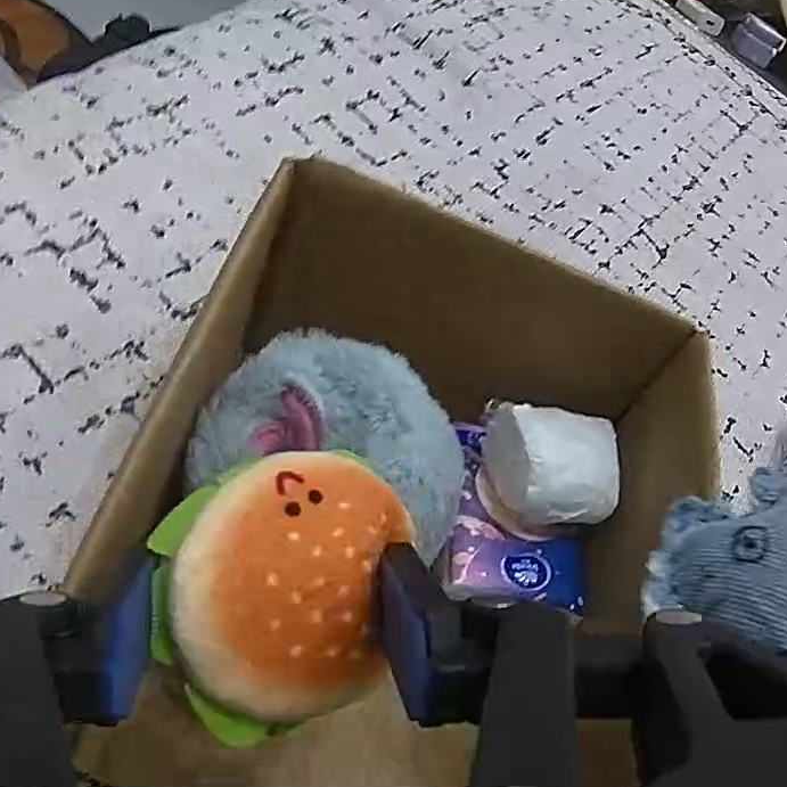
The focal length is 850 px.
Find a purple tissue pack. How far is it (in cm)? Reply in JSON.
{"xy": [517, 565], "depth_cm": 25.9}
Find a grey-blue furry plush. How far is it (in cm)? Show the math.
Position in the image: (341, 411)
Opposite edges: (212, 395), (464, 472)
Apparent size = sqrt((464 - 212)^2 + (472 - 395)^2) = 264 px
Real size: about 7.3 cm
Depth = focal length * real size / apparent size = 850 * 7.3 / 264 = 23.5 cm
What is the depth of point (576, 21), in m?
0.595
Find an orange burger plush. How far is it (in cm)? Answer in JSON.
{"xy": [284, 593], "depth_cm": 13.0}
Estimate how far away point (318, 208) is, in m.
0.272
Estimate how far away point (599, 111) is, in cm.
51.5
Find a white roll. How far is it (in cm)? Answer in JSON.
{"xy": [551, 462], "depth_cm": 25.3}
